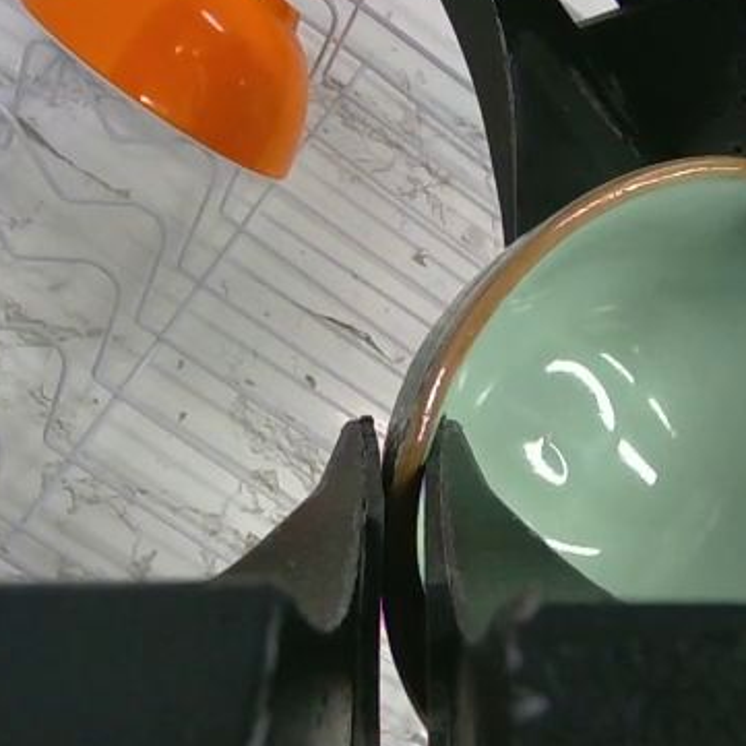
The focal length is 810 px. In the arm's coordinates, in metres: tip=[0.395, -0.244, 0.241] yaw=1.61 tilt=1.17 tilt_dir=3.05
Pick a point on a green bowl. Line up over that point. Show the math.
Green bowl: at (606, 364)
Spot straight below the gripper: (409, 436)
Offset right in the picture ≈ 0.042 m
Offset up in the picture ≈ 0.016 m
Picture right, in the arm's axes = (cos(yaw), sin(yaw)) = (cos(1.61), sin(1.61)) = (-0.039, 0.999)
Picture up, in the arm's axes = (-sin(yaw), cos(yaw)) = (-0.999, -0.039)
Move = offset right · picture right + offset up · picture up = 0.042 · (-0.039, 0.999) + 0.016 · (-0.999, -0.039) = (-0.018, 0.041) m
New position = tip + move = (0.395, -0.244) + (-0.018, 0.041) = (0.377, -0.203) m
Length of the move = √((-0.018)² + 0.041²) = 0.045 m
Lined up already (within 0.02 m)? 0.045 ≥ 0.02, so no
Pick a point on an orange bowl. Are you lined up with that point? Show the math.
Orange bowl: at (147, 3)
Spot straight below the gripper: (409, 436)
Offset right in the picture ≈ -0.064 m
Offset up in the picture ≈ 0.162 m
Picture right, in the arm's axes = (cos(yaw), sin(yaw)) = (cos(1.61), sin(1.61)) = (-0.039, 0.999)
Picture up, in the arm's axes = (-sin(yaw), cos(yaw)) = (-0.999, -0.039)
Move = offset right · picture right + offset up · picture up = -0.064 · (-0.039, 0.999) + 0.162 · (-0.999, -0.039) = (-0.159, -0.070) m
New position = tip + move = (0.395, -0.244) + (-0.159, -0.070) = (0.236, -0.314) m
Length of the move = √((-0.159)² + (-0.070)²) = 0.174 m
Lined up (within 0.02 m)? 0.174 ≥ 0.02, so no
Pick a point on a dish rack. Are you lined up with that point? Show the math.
Dish rack: at (56, 344)
Spot straight below the gripper: (409, 436)
Offset right in the picture ≈ -0.097 m
Offset up in the picture ≈ 0.069 m
Picture right, in the arm's axes = (cos(yaw), sin(yaw)) = (cos(1.61), sin(1.61)) = (-0.039, 0.999)
Picture up, in the arm's axes = (-sin(yaw), cos(yaw)) = (-0.999, -0.039)
Move = offset right · picture right + offset up · picture up = -0.097 · (-0.039, 0.999) + 0.069 · (-0.999, -0.039) = (-0.065, -0.100) m
New position = tip + move = (0.395, -0.244) + (-0.065, -0.100) = (0.330, -0.344) m
Length of the move = √((-0.065)² + (-0.100)²) = 0.119 m
Lined up (within 0.02 m)? 0.119 ≥ 0.02, so no
